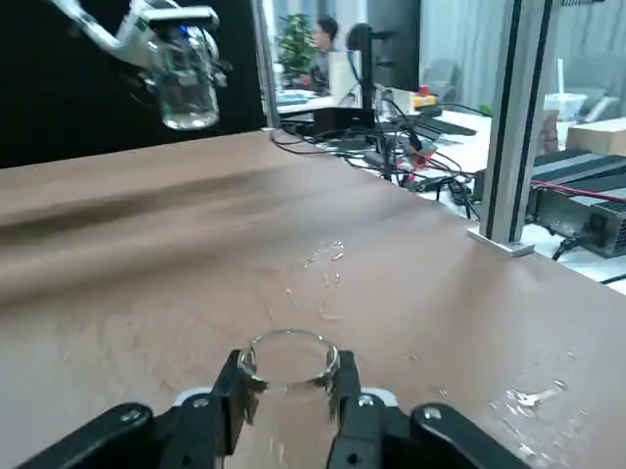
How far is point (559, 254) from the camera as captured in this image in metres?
0.46

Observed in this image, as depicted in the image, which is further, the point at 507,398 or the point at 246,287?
the point at 246,287

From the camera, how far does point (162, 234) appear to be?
0.63 meters

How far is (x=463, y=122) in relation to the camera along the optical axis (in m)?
1.27

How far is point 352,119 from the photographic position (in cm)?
119.6

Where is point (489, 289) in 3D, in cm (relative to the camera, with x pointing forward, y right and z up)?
(41.5, 19.4, -6.1)

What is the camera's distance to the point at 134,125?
52.31 inches

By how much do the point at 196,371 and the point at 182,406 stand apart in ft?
0.82

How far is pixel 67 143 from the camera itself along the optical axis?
1.27 meters

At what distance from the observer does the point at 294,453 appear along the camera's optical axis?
25.9 cm

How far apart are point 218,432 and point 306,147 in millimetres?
1117

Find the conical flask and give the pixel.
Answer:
[288, 363]

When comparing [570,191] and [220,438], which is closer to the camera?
[220,438]

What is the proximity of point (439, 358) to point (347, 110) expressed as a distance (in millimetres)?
991

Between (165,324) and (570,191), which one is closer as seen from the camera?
(165,324)

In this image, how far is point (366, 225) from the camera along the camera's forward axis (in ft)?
1.95

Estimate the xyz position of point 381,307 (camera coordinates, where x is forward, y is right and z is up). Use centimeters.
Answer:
(40.2, 7.3, -7.8)

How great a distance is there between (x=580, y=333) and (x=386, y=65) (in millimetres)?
1137
